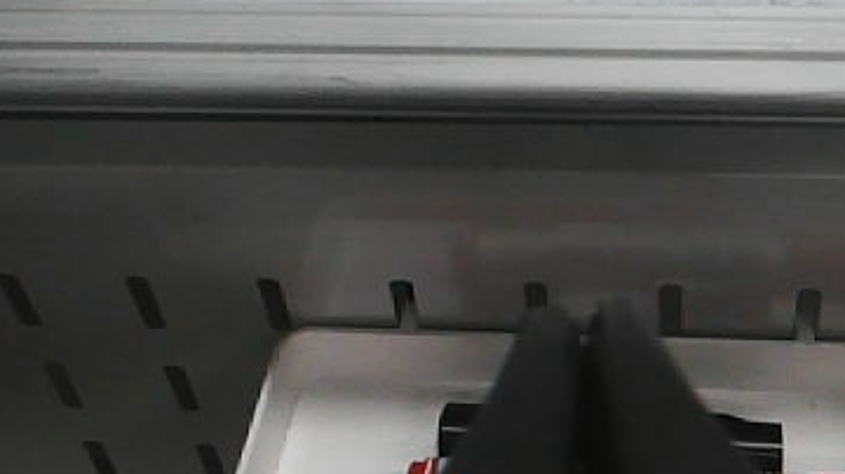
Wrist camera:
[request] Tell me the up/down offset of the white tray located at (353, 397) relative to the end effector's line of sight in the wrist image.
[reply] Down 5.6 inches.
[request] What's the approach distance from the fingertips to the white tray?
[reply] 7.7 inches.
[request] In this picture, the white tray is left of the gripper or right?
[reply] Left.
